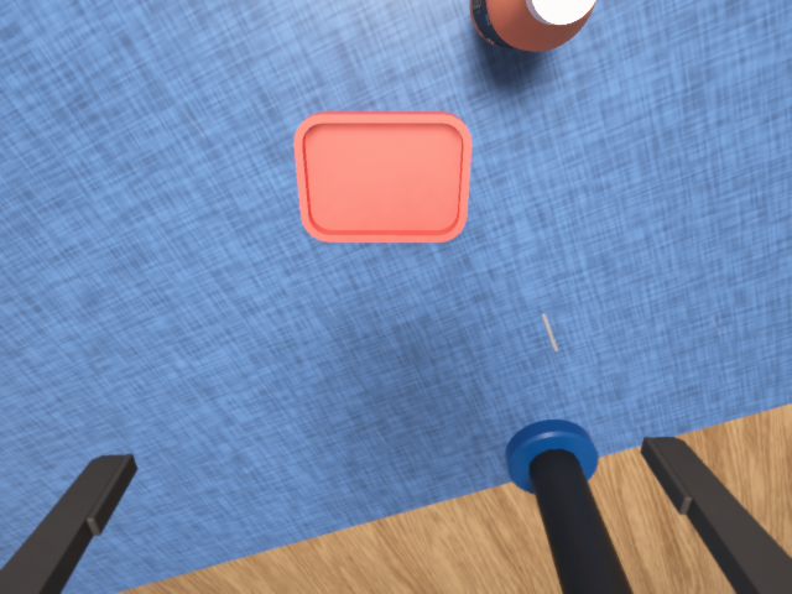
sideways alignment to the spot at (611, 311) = right 20 centimetres
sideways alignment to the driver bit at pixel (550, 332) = right 15 centimetres
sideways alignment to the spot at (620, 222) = right 19 centimetres
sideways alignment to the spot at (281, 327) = left 9 centimetres
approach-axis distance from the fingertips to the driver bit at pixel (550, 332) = 30 centimetres
